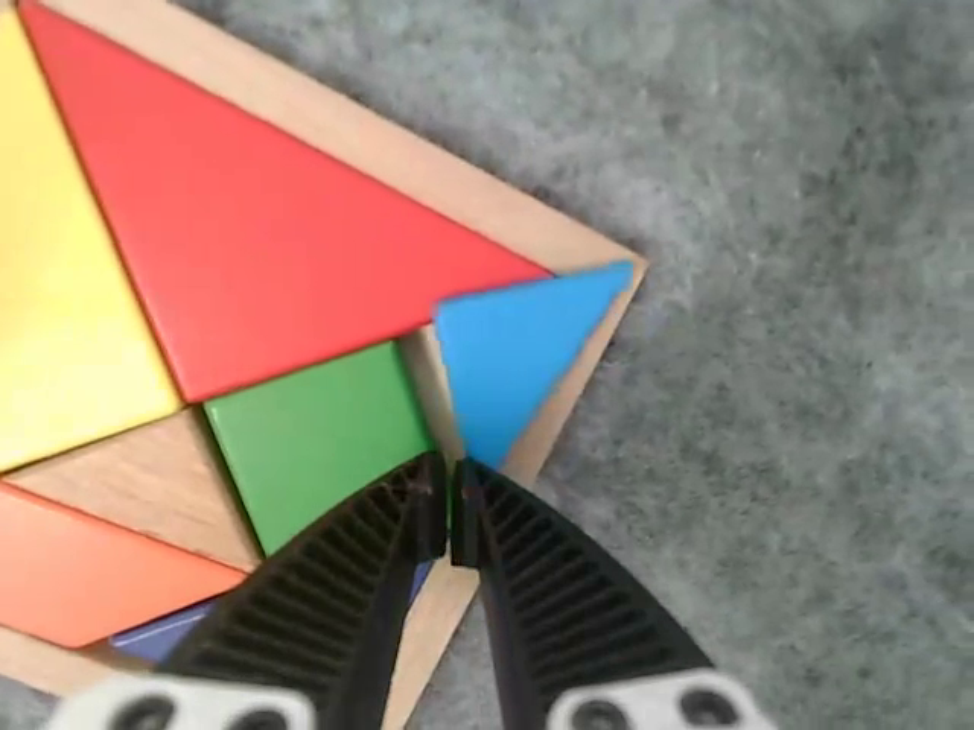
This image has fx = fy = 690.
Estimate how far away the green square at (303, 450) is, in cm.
12.5
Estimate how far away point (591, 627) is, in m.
0.087
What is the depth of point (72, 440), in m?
0.122
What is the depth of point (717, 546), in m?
0.146
